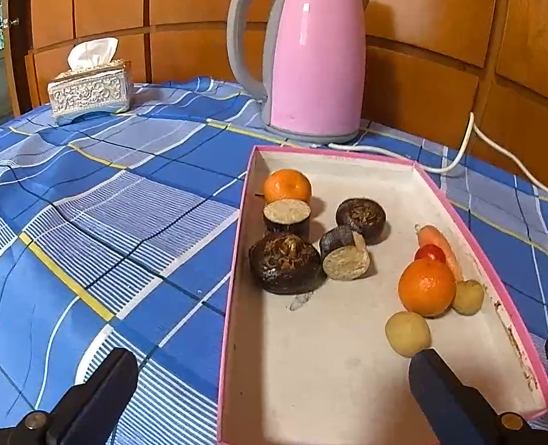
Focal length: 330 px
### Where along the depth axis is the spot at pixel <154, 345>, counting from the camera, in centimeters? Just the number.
17.4

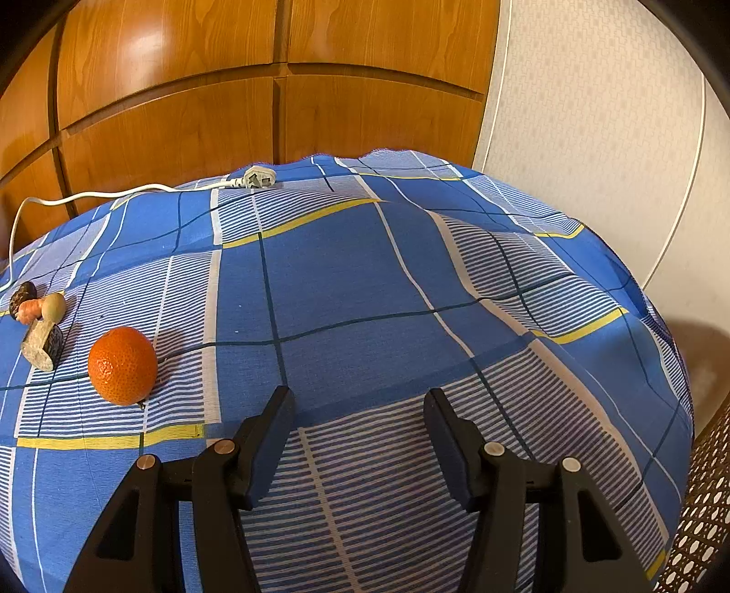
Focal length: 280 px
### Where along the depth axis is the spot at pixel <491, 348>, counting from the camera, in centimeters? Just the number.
15.0

